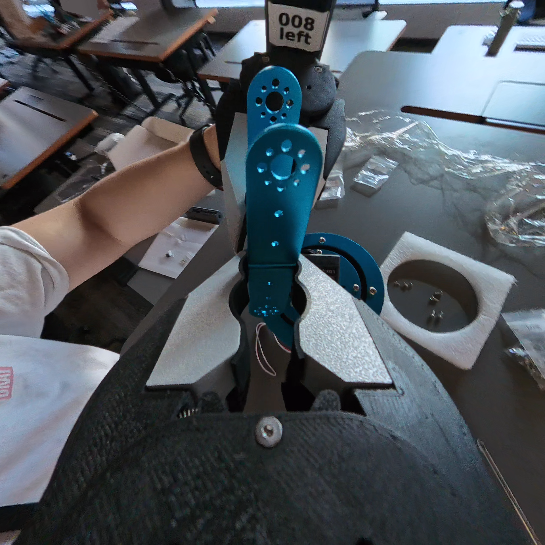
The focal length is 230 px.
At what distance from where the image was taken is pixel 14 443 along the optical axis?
7.44 inches

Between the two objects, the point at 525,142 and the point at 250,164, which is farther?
the point at 525,142

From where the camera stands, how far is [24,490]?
0.18 metres

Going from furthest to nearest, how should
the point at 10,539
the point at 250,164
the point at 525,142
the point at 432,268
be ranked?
the point at 525,142 > the point at 432,268 > the point at 10,539 > the point at 250,164

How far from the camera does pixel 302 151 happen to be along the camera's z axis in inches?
3.07

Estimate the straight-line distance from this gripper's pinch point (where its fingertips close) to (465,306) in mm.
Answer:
244

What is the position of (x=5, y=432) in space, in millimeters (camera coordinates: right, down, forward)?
(-220, 131, 188)

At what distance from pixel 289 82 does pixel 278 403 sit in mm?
273

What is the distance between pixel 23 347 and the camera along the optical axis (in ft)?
0.76

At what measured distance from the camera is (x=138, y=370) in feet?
0.22

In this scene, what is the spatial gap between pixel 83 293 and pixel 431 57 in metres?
2.44

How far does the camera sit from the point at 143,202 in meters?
0.29

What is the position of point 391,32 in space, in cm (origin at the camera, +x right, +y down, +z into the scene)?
(72.9, -147.3, 140.4)

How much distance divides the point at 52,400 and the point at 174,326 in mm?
251

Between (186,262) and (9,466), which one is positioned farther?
(186,262)

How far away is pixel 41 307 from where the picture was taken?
0.856 feet

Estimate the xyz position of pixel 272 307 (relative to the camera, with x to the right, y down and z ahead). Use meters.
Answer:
(0.000, 0.023, 0.146)

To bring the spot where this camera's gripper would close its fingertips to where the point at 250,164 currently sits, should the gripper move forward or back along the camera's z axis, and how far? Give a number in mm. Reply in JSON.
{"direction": "back", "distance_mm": 70}

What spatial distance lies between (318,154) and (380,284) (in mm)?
161

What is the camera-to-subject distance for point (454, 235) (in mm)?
290

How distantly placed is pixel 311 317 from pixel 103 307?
218.5cm

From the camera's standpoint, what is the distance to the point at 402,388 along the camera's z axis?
0.06m

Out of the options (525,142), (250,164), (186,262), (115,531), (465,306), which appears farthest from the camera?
(186,262)

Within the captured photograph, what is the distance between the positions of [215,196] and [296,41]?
3.197 feet

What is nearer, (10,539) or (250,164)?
(250,164)

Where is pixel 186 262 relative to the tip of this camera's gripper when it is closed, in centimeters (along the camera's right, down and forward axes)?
(-35.1, -2.7, 78.5)

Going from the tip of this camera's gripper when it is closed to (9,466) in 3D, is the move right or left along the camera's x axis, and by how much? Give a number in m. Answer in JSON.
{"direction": "left", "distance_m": 0.208}
